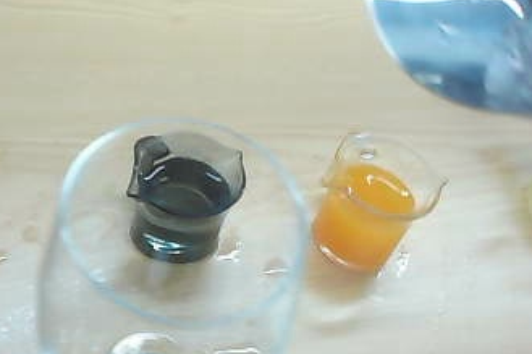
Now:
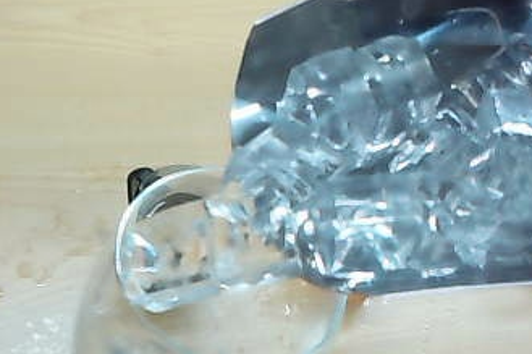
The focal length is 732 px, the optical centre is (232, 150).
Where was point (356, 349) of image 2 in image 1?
[365, 321]
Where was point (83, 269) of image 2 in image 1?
[88, 231]
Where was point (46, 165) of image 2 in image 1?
[56, 131]
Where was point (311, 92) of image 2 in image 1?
moved
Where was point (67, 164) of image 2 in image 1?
[77, 130]
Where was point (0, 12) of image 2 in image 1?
out of view
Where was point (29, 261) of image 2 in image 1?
[35, 225]
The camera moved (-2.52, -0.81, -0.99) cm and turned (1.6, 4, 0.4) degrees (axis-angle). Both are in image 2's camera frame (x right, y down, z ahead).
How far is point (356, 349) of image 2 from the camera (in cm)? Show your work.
Match in image 1: (365, 321)
Lens distortion: small
Corrected for the turn = (365, 321) rotated by (-1.6, -4, -0.4) degrees = (315, 340)
Parallax in x = 315 - 356 = -41 px
Pixels from centre = 315 - 232 = 83 px
Depth = (focal length * move right - pixels from centre * move ahead) / parallax = (732 * (-2.52) - 83 * (-0.99)) / (-41) = (-1844.64 - (-82.17)) / (-41) = -1762.47 / (-41) = 43.0 cm
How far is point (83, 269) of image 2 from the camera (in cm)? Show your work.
Match in image 1: (88, 231)
Lens distortion: small
Corrected for the turn = (88, 231) rotated by (-1.6, -4, -0.4) degrees = (34, 254)
Parallax in x = 34 - 83 = -49 px
Pixels from centre = 34 - 232 = -198 px
Depth = (focal length * move right - pixels from centre * move ahead) / parallax = (732 * (-2.52) - (-198) * (-0.99)) / (-49) = (-1844.64 - 196.02) / (-49) = -2040.66 / (-49) = 41.6 cm
